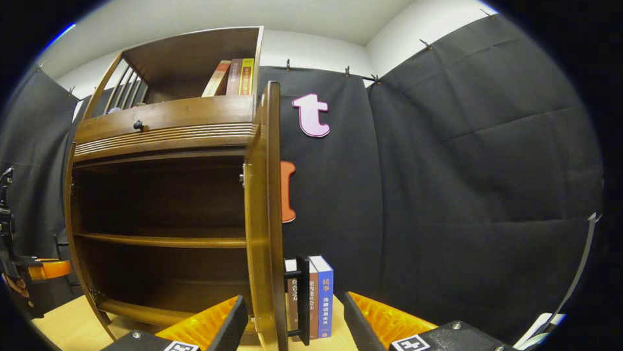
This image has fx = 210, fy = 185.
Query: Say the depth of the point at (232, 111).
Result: around 19.2 inches
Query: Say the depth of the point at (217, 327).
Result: around 3.2 inches
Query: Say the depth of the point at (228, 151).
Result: around 19.2 inches
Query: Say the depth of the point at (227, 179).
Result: around 31.4 inches
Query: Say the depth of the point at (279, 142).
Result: around 7.0 inches
